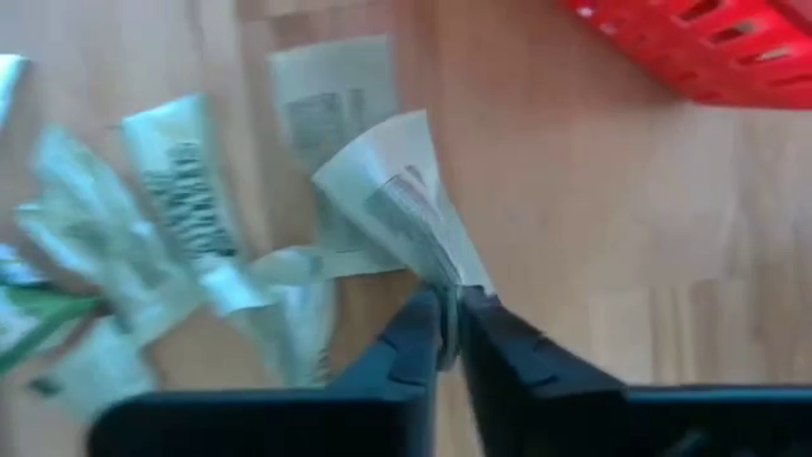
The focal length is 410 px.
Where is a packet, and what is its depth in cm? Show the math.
Pixel: (85, 224)
Opposite edges: (34, 168), (186, 316)
Size in pixels = √((186 − 34)² + (316 − 168)²) = 212 px
Actual size ≈ 6.0 cm
Distance from the camera = focal length × actual size / size in pixels = 410 × 6.0 / 212 = 11.6 cm
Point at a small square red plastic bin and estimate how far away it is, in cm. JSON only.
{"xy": [726, 48], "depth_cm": 7.7}
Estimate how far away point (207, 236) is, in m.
0.115
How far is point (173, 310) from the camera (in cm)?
11.8
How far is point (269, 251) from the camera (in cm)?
11.7
